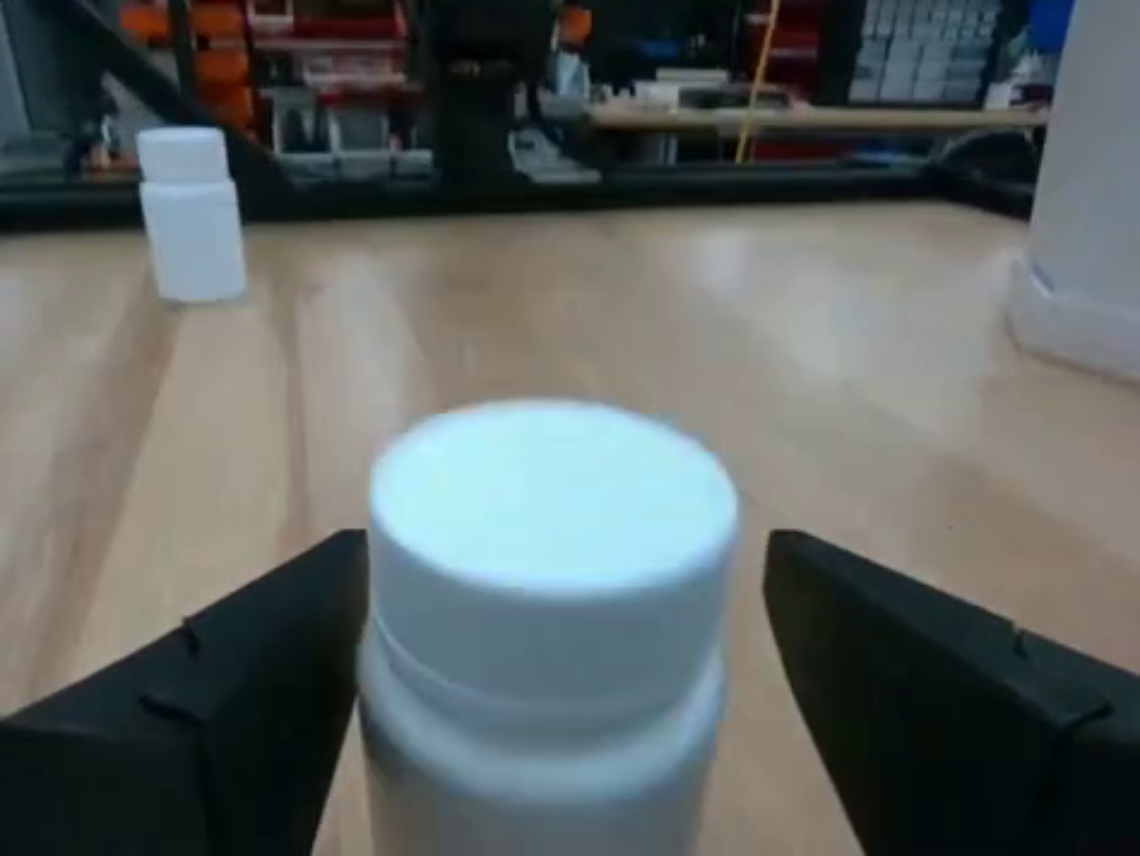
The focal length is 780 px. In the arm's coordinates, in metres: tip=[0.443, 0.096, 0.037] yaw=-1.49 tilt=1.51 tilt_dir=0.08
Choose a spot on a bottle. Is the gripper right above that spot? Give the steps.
Bottle: at (551, 506)
Where the gripper would land: (558, 790)
Gap right in the picture: about -0.004 m
Gap up in the picture: about -0.030 m (measured parallel to the ground, though from here the point appears above the landing spot)
Picture right, in the arm's axes = (cos(yaw), sin(yaw)) = (cos(-1.49), sin(-1.49)) = (0.081, -0.997)
Picture up, in the arm's axes = (-sin(yaw), cos(yaw)) = (0.997, 0.081)
Move = gap right * picture right + gap up * picture up = -0.004 * (0.081, -0.997) + (-0.030) * (0.997, 0.081) = (-0.030, 0.002) m
Goal = tip + move = (0.443, 0.096) + (-0.030, 0.002) = (0.413, 0.098) m
Length of the move = sqrt((-0.030)^2 + 0.002^2) = 0.030 m
Lined up (within 0.02 m)? 0.030 >= 0.02, so no
